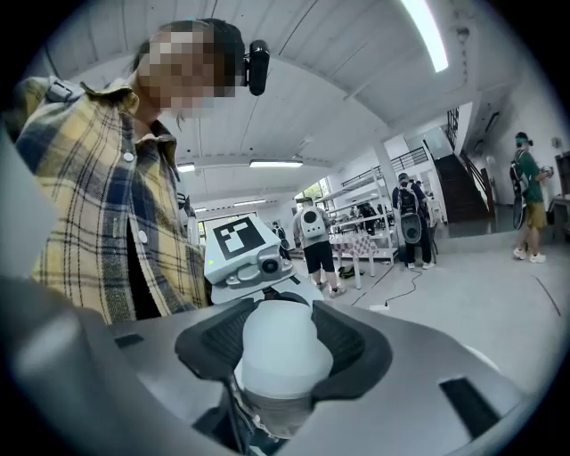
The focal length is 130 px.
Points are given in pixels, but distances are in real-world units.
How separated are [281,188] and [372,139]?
10.673 ft

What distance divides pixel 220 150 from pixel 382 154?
10.842 feet

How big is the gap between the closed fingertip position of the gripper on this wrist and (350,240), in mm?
2017

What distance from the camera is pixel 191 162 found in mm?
1746

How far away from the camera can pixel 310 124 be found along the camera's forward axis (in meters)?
1.94

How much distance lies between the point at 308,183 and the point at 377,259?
3.27 metres

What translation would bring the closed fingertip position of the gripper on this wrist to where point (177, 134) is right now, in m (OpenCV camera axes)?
(-1.512, -1.457, 1.254)

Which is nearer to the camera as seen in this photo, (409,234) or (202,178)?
(409,234)

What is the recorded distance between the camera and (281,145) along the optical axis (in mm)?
2439

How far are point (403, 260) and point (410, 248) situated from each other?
0.37 metres

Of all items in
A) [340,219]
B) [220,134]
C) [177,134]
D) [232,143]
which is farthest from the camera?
[340,219]

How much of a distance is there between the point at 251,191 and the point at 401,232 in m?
4.34

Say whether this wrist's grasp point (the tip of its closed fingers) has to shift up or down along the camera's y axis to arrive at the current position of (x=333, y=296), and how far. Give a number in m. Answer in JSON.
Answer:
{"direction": "down", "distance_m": 0.861}

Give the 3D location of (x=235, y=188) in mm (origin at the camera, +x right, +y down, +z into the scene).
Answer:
(-1515, -1398, 3926)

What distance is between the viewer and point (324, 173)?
12.603 feet

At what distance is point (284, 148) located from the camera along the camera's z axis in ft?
8.36

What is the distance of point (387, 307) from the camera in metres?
1.20

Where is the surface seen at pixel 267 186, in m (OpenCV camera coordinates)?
(-0.584, -1.623, 4.499)

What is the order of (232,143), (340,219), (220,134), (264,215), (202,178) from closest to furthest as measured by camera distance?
1. (220,134)
2. (232,143)
3. (202,178)
4. (340,219)
5. (264,215)

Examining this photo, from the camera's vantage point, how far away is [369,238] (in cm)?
199.7

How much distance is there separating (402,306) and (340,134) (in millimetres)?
3152

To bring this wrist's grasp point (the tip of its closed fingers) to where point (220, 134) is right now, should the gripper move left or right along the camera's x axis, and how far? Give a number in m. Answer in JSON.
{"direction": "left", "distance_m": 0.985}

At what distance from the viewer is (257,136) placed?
6.593 feet

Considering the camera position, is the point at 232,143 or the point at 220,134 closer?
the point at 220,134

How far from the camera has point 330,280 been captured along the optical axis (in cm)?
189.5

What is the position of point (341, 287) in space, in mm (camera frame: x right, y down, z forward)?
(891, 841, 1936)
